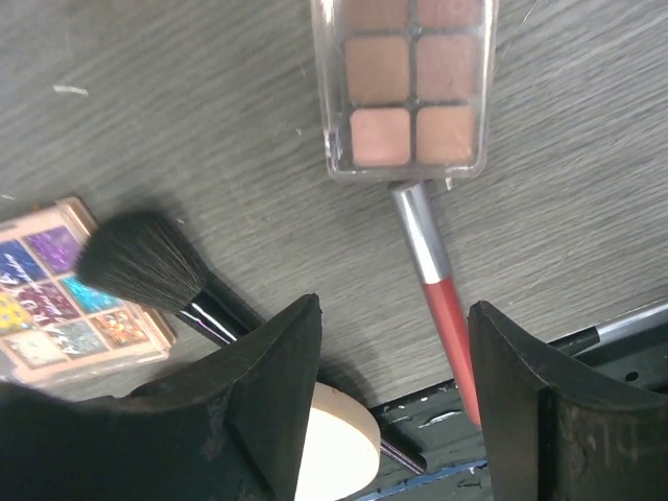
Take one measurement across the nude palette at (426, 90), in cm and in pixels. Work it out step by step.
Actual span ≈ 5.2 cm
Opposite edges: (319, 90), (487, 90)
Apparent span = 487 − 319 = 168 px
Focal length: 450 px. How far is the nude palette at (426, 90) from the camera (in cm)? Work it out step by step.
Depth = focal length × actual span / apparent span = 450 × 5.2 / 168 = 13.9 cm
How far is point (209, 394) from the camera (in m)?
0.07
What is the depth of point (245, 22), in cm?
13.3
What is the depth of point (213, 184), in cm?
15.8
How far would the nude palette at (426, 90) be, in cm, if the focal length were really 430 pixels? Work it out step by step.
Depth = focal length × actual span / apparent span = 430 × 5.2 / 168 = 13.3 cm
